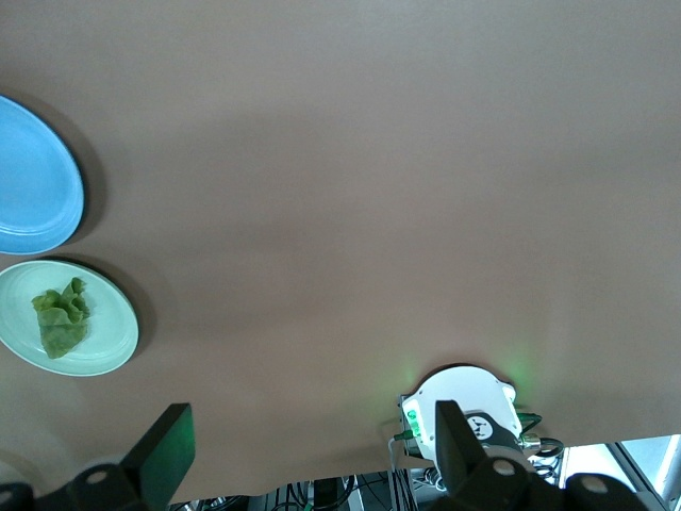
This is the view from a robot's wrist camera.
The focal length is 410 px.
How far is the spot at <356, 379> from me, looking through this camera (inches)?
approx. 26.2 in

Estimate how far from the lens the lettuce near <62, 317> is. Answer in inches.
approx. 21.6 in

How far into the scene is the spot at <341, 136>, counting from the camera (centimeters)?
approx. 48.6 cm

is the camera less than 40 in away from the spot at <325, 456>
yes

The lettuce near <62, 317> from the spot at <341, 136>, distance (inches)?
approx. 17.4 in

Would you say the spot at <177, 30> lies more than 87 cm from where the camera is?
no

